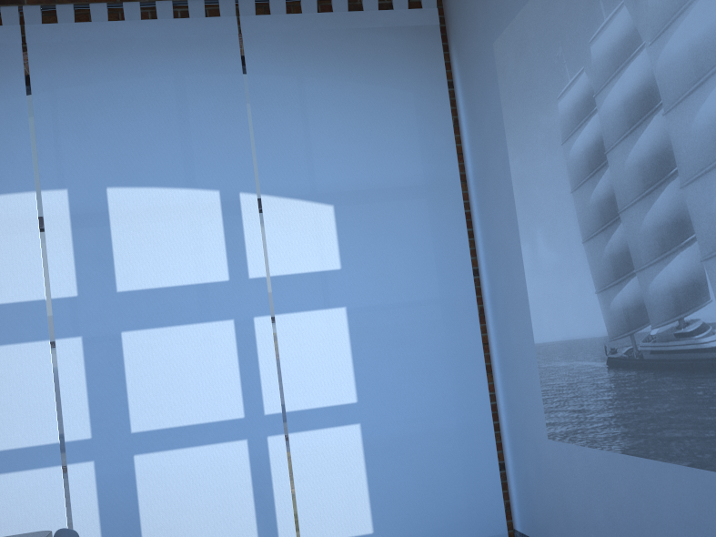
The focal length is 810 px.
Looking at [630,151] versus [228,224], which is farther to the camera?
[228,224]

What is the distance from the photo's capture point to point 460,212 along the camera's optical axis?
5455 mm

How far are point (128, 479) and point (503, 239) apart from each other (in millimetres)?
2721

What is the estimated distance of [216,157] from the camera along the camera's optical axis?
5219 mm

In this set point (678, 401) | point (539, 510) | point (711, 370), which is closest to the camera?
point (711, 370)

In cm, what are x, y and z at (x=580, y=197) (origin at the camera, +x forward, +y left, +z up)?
(393, -109, 35)

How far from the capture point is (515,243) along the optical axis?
4813 mm

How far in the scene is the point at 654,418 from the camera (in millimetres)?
3448

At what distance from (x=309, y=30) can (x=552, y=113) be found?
2003mm

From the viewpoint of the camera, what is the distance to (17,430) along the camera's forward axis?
4797mm

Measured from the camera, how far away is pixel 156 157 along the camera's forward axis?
515 centimetres

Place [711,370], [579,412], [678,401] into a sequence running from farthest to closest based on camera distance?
[579,412]
[678,401]
[711,370]

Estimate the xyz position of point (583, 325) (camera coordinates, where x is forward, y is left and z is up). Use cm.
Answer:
(403, -113, -29)

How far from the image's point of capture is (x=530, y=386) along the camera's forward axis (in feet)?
15.7

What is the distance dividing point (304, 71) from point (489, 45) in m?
1.24

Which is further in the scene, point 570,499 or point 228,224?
point 228,224

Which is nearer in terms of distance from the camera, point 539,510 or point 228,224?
point 539,510

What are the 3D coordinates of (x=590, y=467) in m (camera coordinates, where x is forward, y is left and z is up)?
(4.10, -1.20, -1.02)

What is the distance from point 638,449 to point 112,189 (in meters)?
3.43

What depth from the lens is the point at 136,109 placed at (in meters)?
5.17

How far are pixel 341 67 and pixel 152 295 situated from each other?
195 cm

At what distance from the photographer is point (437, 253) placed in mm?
5391

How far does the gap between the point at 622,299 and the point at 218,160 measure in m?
2.76
